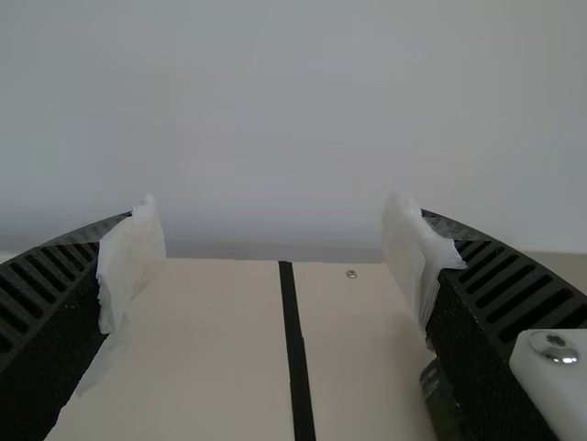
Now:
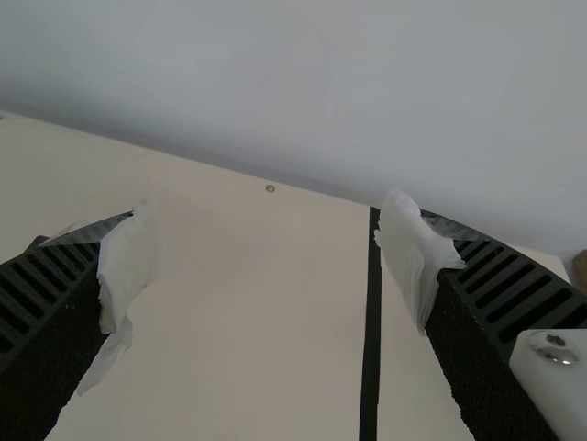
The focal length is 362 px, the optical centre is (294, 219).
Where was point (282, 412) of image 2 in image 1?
out of view
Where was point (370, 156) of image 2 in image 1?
[265, 203]
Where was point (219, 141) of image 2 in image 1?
[77, 222]
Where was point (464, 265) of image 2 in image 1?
on the gripper
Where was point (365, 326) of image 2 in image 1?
[294, 429]
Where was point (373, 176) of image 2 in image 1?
[276, 225]
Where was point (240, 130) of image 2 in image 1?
[100, 204]
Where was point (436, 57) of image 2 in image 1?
[306, 79]
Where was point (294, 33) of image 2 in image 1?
[129, 77]
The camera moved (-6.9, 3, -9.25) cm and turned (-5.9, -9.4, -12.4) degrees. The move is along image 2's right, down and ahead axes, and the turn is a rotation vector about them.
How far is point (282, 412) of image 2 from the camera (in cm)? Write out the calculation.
In image 1: out of view, so can't triangulate
Depth by eye ≈ 35.9 cm
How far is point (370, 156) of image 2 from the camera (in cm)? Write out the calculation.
In image 1: (265, 203)
Lens distortion: small
Without the rotation = (265, 203) rotated by (5.9, 9.4, 12.4) degrees = (332, 166)
Shift in x = 332 − 370 = -38 px
Pixels from centre = 332 − 294 = 38 px
Depth = (focal length × move right − pixels from centre × move ahead) ÷ shift = (362 × (-6.9) − 38 × (-9.25)) ÷ (-38) = (-2497.8 − (-351.5)) ÷ (-38) = -2146.3 ÷ (-38) = 56.5 cm
